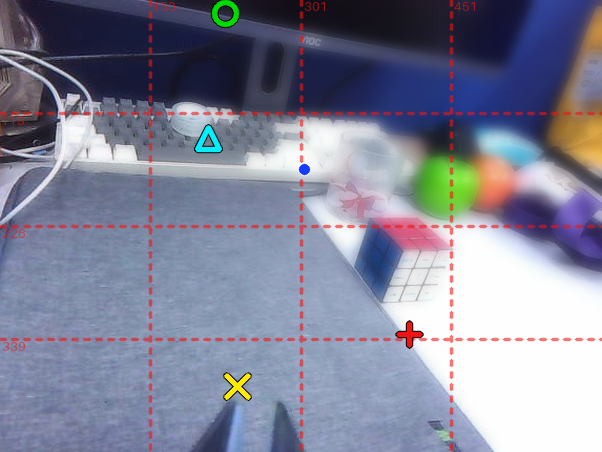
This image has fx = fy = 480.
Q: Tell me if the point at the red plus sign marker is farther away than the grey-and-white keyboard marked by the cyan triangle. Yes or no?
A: No
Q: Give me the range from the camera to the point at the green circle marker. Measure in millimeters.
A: The point at the green circle marker sits about 499 mm away.
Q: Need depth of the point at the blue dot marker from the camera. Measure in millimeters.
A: I'd estimate 575 mm.
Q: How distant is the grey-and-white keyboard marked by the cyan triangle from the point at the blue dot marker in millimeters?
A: 119 mm or so.
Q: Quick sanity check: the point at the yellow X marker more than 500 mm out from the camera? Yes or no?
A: No
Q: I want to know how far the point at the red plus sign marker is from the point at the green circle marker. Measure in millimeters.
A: About 370 mm apart.
